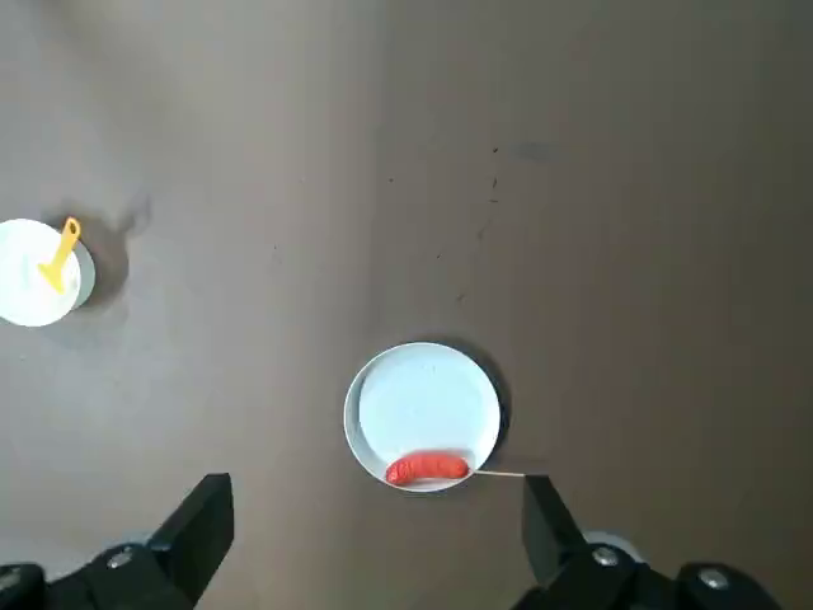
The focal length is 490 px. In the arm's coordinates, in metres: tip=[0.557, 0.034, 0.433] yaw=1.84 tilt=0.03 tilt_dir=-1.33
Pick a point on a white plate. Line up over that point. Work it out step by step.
White plate: at (422, 397)
Spot straight below the gripper: (412, 311)
Error right in the image ≈ 0.011 m
Error up in the image ≈ -0.102 m
Image right, in the arm's axes = (cos(yaw), sin(yaw)) = (cos(1.84), sin(1.84)) = (-0.266, 0.964)
Image up, in the arm's axes = (-sin(yaw), cos(yaw)) = (-0.964, -0.266)
Move = error right * image right + error up * image up = 0.011 * (-0.266, 0.964) + (-0.102) * (-0.964, -0.266) = (0.095, 0.038) m
New position = tip + move = (0.557, 0.034) + (0.095, 0.038) = (0.652, 0.072) m
Distance to move = sqrt(0.095^2 + 0.038^2) = 0.102 m
Lined up before the move (within 0.02 m)? 0.102 >= 0.02, so no
